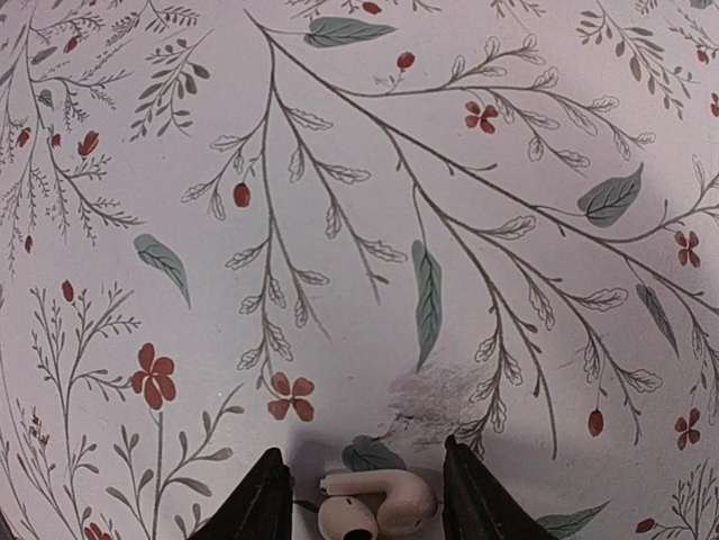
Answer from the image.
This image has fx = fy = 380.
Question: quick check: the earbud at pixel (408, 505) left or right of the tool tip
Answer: right

